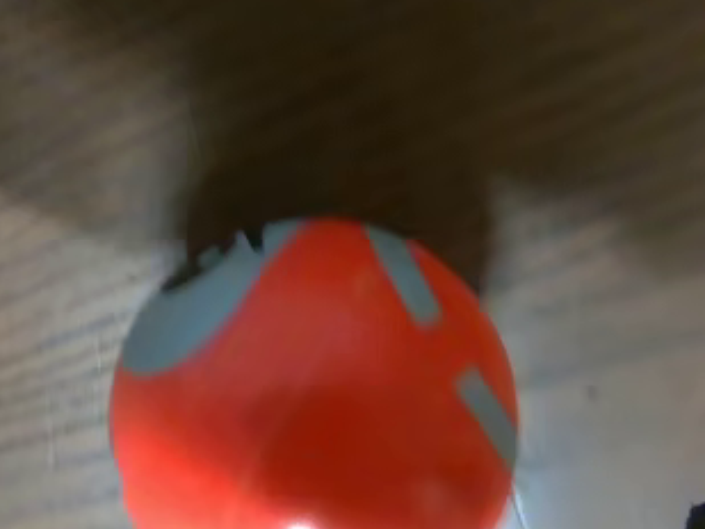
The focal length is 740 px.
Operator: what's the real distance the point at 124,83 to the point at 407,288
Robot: 6.4 centimeters
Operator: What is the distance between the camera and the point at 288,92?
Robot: 12.5 centimeters
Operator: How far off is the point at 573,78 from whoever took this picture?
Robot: 12.3 centimeters
